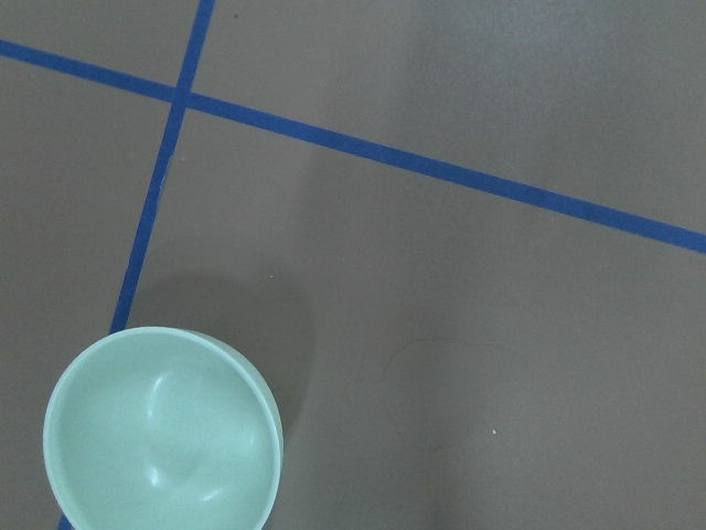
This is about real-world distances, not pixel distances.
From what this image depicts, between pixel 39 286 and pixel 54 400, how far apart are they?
99 mm

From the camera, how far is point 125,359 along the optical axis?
0.29m

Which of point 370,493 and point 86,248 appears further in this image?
point 86,248

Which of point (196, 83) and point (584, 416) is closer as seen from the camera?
point (584, 416)

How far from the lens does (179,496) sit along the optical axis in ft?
1.03

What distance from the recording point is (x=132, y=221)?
327mm

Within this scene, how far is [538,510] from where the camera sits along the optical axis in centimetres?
29.7

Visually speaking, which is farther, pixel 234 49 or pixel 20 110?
pixel 20 110

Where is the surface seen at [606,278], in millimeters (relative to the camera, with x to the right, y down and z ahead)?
(143, 9, 287)

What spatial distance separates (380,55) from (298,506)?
28.0 cm

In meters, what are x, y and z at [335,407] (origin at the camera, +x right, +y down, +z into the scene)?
(-0.011, 0.089, 0.313)

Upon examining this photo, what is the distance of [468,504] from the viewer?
0.30m

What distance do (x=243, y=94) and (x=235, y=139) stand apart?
0.092 ft

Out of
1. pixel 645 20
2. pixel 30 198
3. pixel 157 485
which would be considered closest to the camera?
pixel 645 20

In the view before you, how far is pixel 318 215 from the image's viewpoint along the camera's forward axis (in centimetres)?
31.0

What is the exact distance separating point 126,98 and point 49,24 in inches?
2.91

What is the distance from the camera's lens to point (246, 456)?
315mm

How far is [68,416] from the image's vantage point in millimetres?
284

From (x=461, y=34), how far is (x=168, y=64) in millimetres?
181

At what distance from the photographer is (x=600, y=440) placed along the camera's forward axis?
0.953 ft

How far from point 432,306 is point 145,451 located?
202 mm

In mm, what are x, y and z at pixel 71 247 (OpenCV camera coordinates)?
(-186, -10, 334)

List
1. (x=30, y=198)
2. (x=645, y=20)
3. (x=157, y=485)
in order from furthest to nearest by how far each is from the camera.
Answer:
1. (x=30, y=198)
2. (x=157, y=485)
3. (x=645, y=20)
